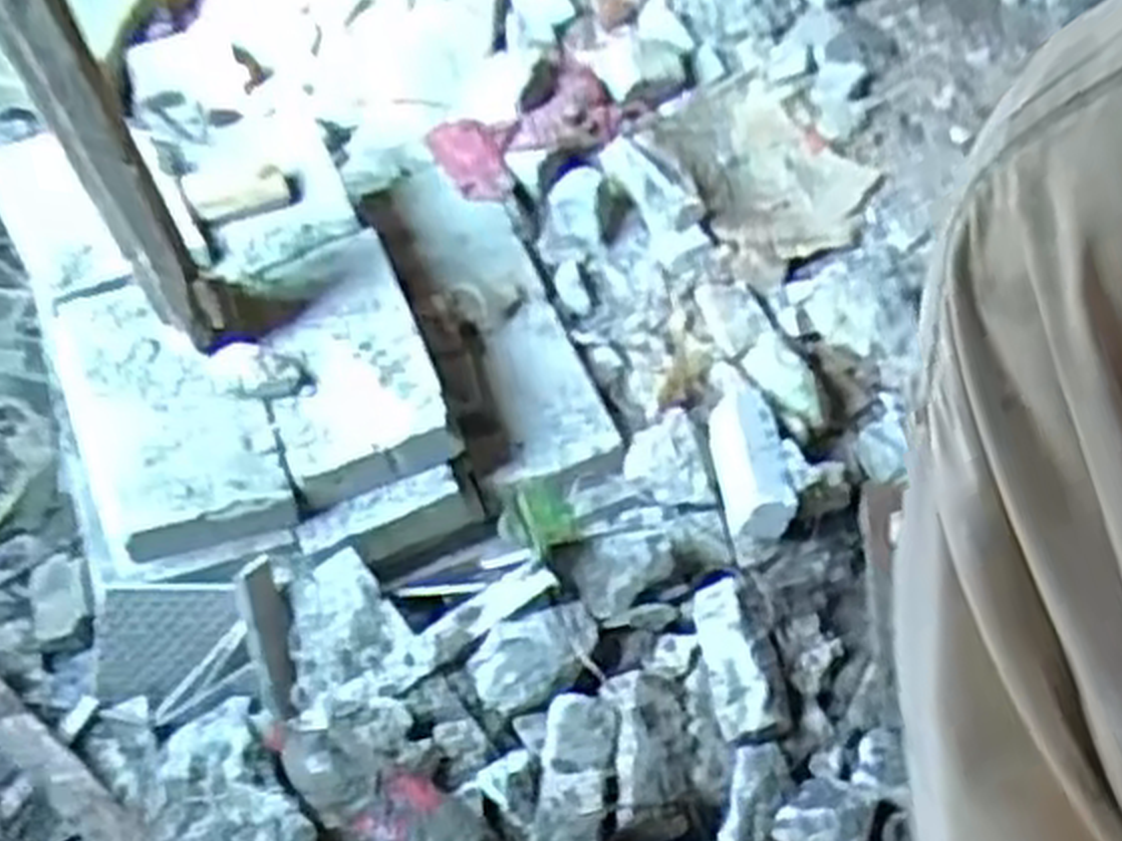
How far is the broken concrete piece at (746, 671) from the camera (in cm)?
156.4
